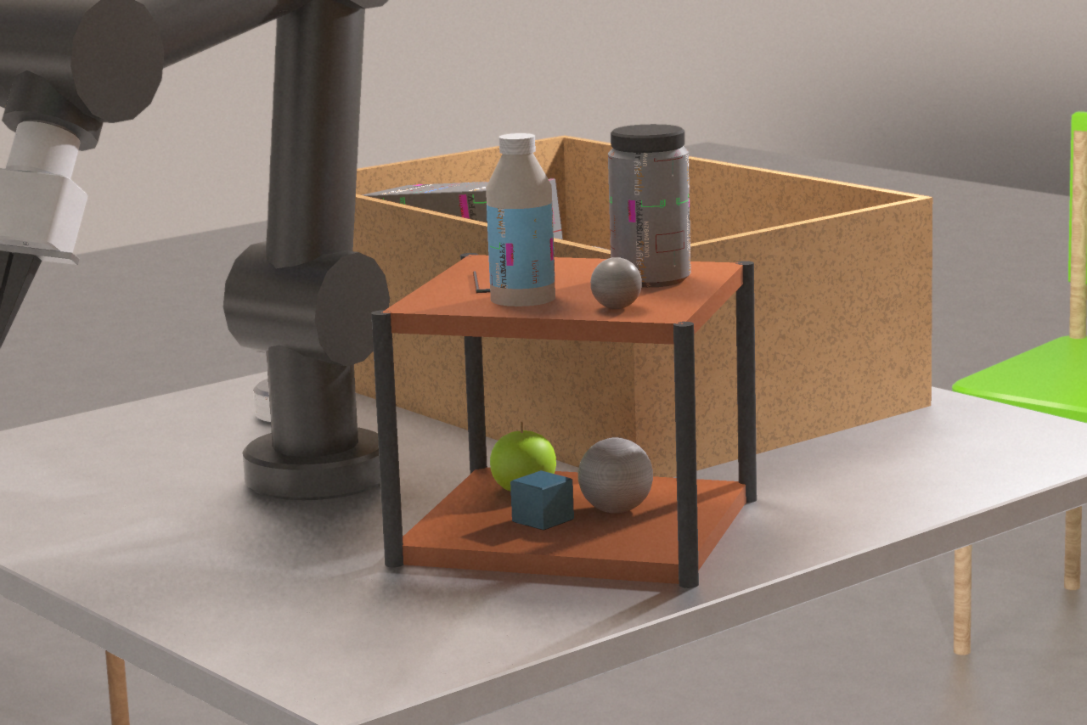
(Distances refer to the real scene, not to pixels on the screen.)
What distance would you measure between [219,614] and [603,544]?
0.331 metres

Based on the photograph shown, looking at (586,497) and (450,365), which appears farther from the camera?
(450,365)

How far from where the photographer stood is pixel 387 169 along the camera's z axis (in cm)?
273.5

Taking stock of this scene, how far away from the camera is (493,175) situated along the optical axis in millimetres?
2011

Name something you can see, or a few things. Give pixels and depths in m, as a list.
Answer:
- bottle (520,227): 2.001 m
- jar (650,201): 2.044 m

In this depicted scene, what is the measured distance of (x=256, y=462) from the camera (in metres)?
2.266

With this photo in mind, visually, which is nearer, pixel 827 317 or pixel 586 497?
pixel 586 497

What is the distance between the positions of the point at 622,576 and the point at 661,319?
22.3 centimetres

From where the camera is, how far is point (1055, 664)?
3.927 m

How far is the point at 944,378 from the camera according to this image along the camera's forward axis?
5.671 m

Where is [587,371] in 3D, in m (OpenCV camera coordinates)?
(0.042, 0.008, 2.286)

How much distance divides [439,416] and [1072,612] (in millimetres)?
1980

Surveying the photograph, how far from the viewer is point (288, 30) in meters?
2.210

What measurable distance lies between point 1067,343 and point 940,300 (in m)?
2.336

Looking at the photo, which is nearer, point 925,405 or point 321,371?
point 321,371

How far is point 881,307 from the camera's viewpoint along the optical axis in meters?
2.420

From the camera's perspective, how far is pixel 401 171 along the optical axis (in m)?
2.747

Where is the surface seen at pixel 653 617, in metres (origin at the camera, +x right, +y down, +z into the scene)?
(0.088, 0.204, 1.922)
